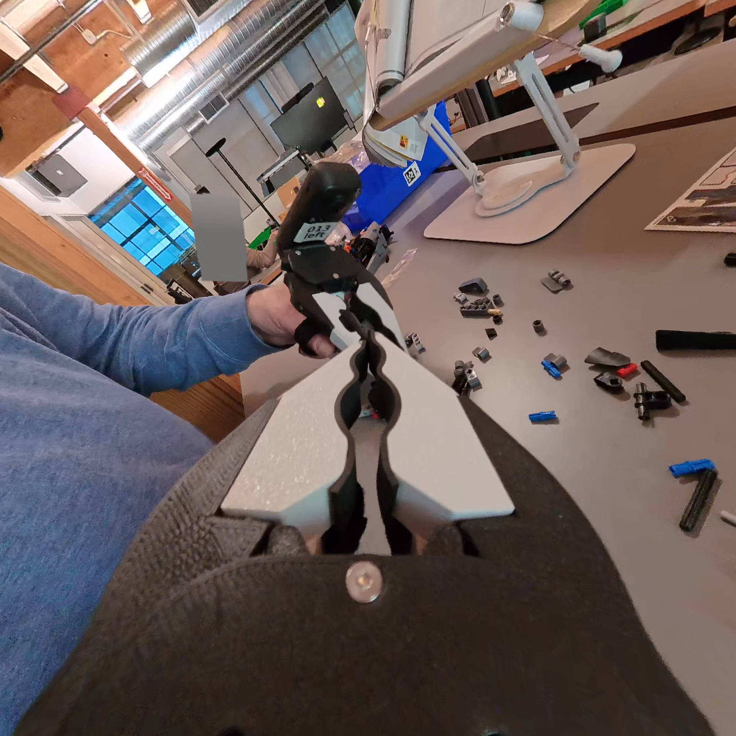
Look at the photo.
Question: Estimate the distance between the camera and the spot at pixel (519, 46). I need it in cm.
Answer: Approximately 24.7 centimetres.

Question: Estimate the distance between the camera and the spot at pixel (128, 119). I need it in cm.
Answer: Approximately 461.5 centimetres.

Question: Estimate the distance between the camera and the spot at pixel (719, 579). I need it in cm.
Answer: Approximately 12.5 centimetres.

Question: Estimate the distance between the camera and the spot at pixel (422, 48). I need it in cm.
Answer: Approximately 31.3 centimetres.

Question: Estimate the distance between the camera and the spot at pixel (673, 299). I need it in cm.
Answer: Approximately 20.8 centimetres.

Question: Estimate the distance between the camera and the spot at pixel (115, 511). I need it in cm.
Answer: Approximately 21.9 centimetres.

